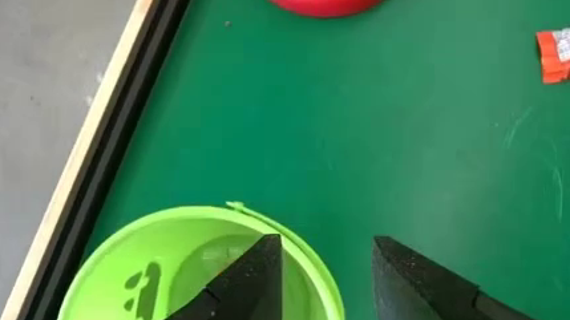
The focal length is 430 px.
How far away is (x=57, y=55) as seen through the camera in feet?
4.10

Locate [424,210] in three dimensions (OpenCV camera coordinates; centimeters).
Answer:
(10.4, 3.8, 32.0)

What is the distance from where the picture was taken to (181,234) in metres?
0.28

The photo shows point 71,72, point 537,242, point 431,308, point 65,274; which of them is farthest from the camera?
point 71,72

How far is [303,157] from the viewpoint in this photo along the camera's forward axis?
33.2 cm

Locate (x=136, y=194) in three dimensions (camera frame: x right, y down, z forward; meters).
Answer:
(-0.117, 0.027, 0.339)

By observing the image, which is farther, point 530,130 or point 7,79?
point 7,79

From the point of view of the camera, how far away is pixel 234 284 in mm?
76

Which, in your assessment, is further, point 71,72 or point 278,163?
point 71,72

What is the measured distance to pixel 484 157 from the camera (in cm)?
32.1

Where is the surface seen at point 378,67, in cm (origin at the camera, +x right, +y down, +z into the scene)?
(7.2, -7.2, 33.5)

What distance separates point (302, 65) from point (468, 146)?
14.1 cm

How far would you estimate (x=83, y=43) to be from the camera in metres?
1.24

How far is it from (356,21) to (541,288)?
0.798 feet

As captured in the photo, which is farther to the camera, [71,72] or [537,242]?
[71,72]

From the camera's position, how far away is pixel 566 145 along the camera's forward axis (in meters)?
0.32

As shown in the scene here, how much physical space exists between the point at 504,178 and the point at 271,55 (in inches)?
7.89

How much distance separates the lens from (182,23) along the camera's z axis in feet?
1.16

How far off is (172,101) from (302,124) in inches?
4.15

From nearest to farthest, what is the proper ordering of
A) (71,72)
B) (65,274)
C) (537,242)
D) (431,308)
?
(431,308), (537,242), (65,274), (71,72)

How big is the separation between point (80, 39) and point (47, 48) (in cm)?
10.4

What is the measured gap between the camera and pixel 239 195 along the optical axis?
0.33 meters

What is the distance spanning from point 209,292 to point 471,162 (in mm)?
292
